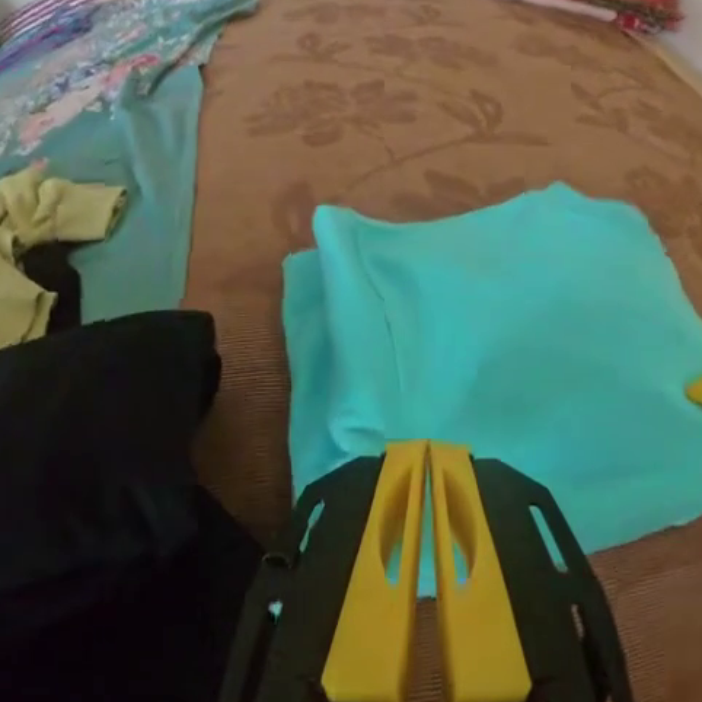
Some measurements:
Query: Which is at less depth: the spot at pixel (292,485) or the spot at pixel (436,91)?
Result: The spot at pixel (292,485)
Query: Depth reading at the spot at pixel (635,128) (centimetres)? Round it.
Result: About 47 cm
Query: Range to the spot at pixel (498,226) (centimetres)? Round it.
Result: About 31 cm
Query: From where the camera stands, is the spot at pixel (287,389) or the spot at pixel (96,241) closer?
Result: The spot at pixel (287,389)
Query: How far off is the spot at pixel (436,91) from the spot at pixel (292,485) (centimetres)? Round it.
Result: About 51 cm
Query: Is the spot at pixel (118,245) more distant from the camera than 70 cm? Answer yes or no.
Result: No
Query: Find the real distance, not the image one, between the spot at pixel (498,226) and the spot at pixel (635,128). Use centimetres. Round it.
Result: About 40 cm
